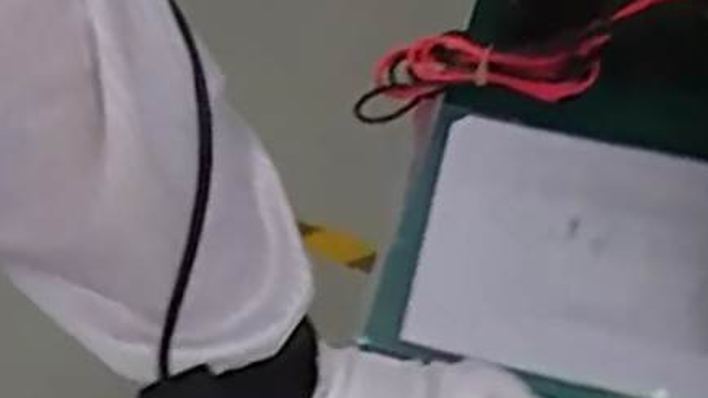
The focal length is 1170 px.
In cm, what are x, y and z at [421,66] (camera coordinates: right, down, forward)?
(4.0, -7.9, 69.5)

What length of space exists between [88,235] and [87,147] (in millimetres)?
34

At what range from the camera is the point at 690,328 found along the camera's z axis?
2.067 ft

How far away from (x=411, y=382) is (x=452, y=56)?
0.683 ft

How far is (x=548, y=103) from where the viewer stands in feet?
2.25

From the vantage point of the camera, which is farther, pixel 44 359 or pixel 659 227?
pixel 44 359

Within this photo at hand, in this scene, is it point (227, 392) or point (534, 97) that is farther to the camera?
point (534, 97)

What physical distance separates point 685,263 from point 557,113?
4.44 inches

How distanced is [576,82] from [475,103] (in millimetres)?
60

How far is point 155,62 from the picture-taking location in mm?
398

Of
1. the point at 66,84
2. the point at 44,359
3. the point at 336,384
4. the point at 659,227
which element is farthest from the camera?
the point at 44,359

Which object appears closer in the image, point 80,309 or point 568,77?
point 80,309

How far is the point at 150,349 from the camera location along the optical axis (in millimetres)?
474

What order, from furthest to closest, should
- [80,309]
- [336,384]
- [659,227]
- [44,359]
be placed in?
1. [44,359]
2. [659,227]
3. [336,384]
4. [80,309]

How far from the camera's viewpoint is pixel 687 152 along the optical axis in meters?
0.68

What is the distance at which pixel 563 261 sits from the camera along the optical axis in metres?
0.66

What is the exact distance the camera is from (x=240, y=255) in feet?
1.64

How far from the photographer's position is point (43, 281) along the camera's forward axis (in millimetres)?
467

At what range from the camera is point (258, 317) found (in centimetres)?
49.8

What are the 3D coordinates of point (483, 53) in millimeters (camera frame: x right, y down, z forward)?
(76, -86, 689)

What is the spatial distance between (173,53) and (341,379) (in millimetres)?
220

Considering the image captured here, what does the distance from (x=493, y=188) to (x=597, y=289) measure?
0.271 ft

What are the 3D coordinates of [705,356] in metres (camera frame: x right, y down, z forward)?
(0.180, 0.080, 0.622)
